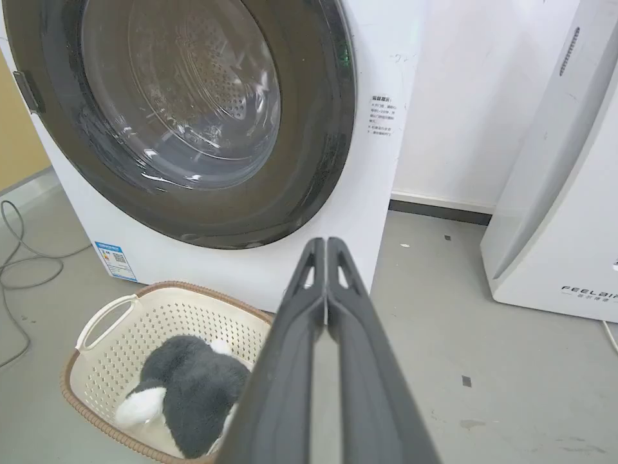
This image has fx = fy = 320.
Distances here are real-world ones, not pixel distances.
Give me the direct distance from pixel x=50, y=438 to pixel x=118, y=24. Roughly is fine. Approximately 65 cm.
Give me the direct distance from pixel x=94, y=261 to pixel x=617, y=40. Roughly is fine. Approximately 115 cm.
Give me the direct distance from pixel x=553, y=363 to pixel x=149, y=41. Roughly is fine. Approximately 91 cm.
From the camera, how far is pixel x=617, y=40? Roughly is fine. Depth: 40 cm.
